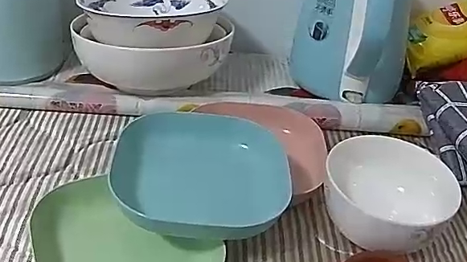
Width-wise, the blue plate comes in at 14 centimetres.
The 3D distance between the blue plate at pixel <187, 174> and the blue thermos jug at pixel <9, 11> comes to 30 centimetres.
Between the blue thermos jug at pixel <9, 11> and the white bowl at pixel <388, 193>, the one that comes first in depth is the white bowl.
